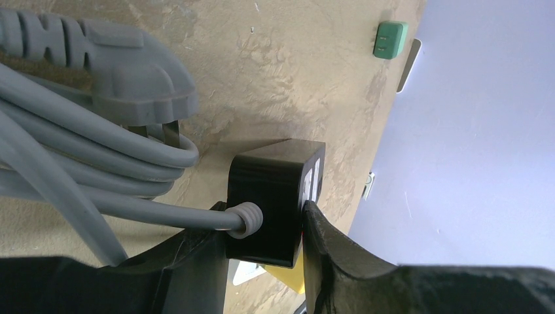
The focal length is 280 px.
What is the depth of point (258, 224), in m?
0.114
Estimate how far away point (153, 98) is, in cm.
9.1
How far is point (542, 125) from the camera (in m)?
0.465
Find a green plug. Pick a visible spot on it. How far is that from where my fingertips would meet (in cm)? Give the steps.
Where the fingertips would meet: at (266, 207), depth ~ 14.8 cm
Green plug: at (392, 29), depth ~ 34.1 cm
Ahead = object depth - fingertip depth = 34.1 - 14.8 = 19.3 cm
Right of the fingertips ~ 14.3 cm
Down from the fingertips ~ -18.4 cm
Distance = sqrt(ahead**2 + right**2 + down**2) = sqrt(19.3**2 + 14.3**2 + (-18.4)**2) = 30.3 cm
